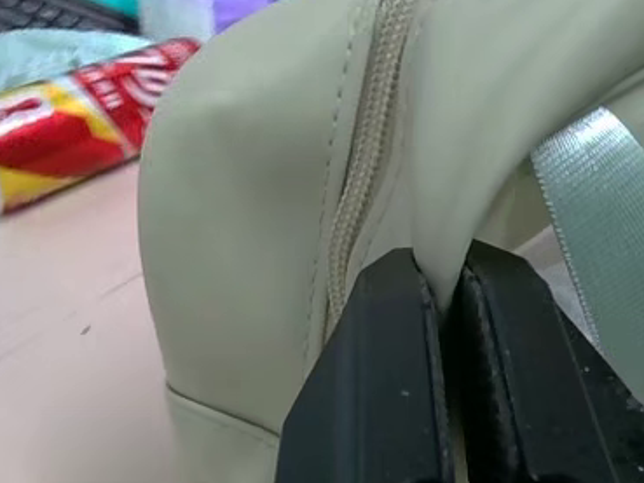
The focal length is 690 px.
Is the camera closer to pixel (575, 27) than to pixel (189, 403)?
Yes.
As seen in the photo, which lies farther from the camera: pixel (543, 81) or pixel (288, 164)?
Pixel (288, 164).
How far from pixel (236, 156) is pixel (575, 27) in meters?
0.060 meters.
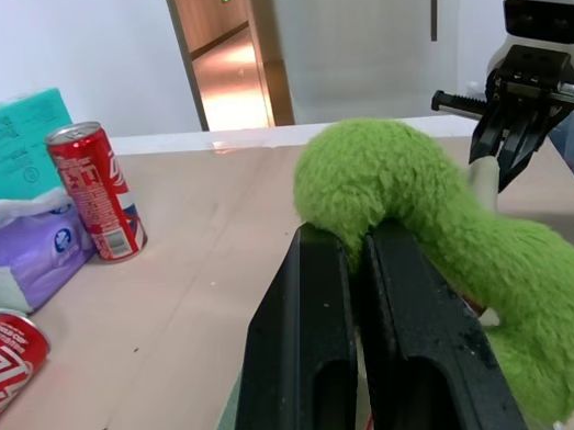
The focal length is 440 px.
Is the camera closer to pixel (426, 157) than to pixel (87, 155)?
Yes.
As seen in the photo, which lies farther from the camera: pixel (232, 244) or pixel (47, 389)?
Pixel (232, 244).
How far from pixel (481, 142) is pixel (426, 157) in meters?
0.189 meters.
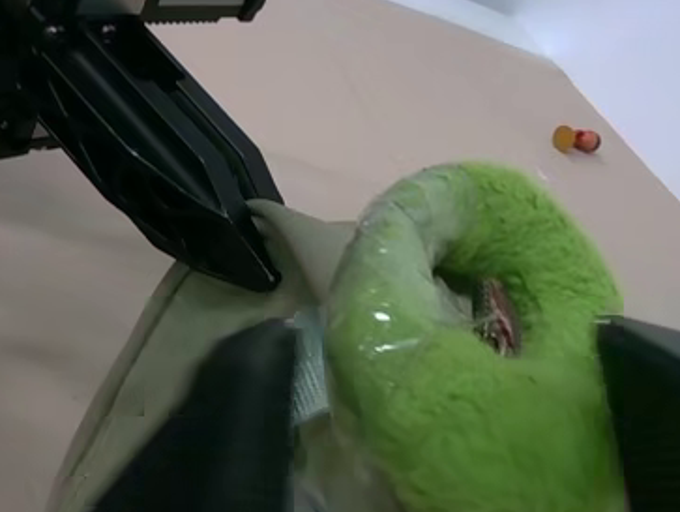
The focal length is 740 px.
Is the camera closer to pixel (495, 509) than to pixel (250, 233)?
Yes.
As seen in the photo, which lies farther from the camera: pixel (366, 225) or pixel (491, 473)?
Pixel (366, 225).
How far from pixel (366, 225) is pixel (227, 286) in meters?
0.058 meters.
